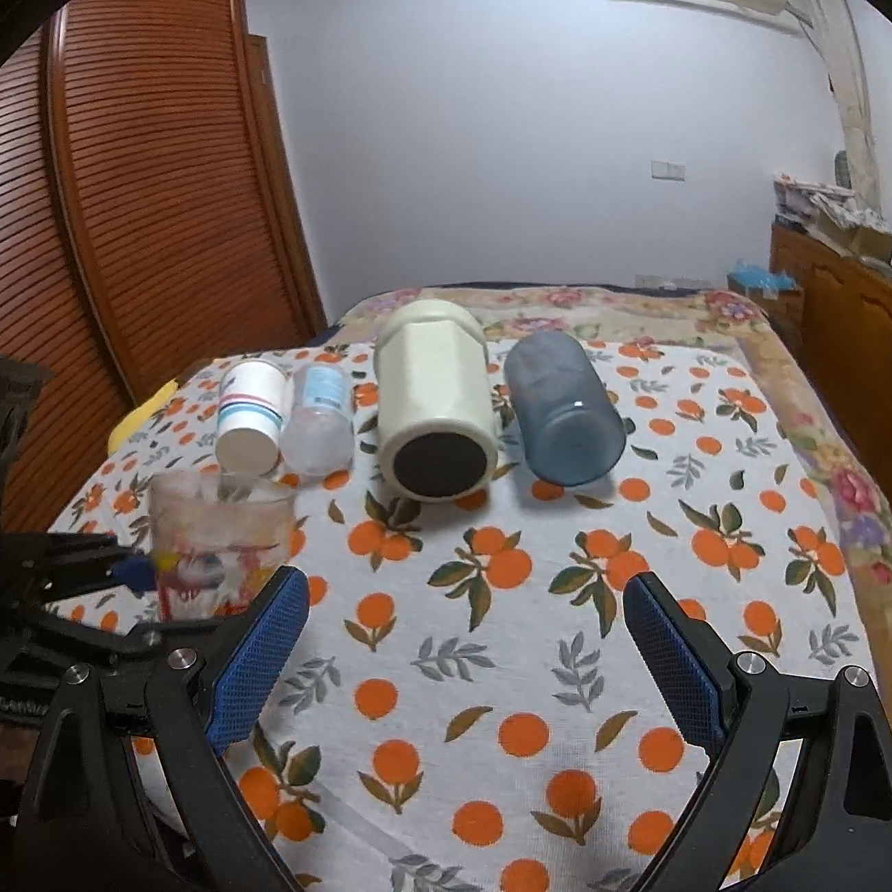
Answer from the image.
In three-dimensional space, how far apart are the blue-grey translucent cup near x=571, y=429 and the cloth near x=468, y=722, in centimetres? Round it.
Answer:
It's about 16 centimetres.
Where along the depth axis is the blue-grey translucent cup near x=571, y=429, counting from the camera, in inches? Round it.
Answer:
Depth: 9 inches.
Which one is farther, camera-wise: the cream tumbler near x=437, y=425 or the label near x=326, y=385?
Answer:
The label is deeper.
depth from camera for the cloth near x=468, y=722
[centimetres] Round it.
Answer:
16 centimetres, roughly.
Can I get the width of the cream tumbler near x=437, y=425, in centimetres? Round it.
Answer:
Just about 7 centimetres.
